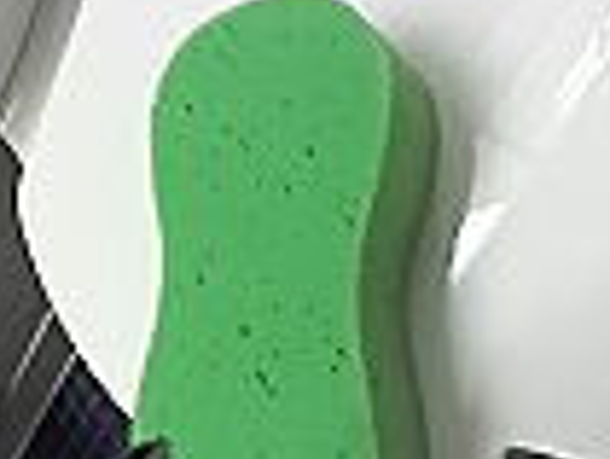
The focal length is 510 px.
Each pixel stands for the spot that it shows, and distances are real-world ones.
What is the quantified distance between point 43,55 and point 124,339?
23.7cm

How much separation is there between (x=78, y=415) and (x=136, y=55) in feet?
3.106

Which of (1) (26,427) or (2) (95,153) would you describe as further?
(1) (26,427)

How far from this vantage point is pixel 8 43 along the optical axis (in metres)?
0.360

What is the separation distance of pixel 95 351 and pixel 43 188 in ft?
0.475

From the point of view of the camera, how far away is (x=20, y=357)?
3.187 ft

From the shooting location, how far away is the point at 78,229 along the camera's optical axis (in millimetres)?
382

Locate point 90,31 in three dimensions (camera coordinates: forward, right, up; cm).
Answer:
(37.8, -16.6, 15.3)

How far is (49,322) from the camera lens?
978 mm

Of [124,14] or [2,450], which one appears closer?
[124,14]

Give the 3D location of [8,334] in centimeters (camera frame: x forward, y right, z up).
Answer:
(91.5, -57.0, -20.2)

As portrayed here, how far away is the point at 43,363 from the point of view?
3.385ft

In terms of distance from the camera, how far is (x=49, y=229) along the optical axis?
39.0 centimetres

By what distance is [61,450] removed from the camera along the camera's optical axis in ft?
3.531

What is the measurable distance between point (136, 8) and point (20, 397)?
980 millimetres

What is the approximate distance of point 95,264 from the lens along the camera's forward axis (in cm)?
36.8

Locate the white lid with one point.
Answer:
[601, 252]
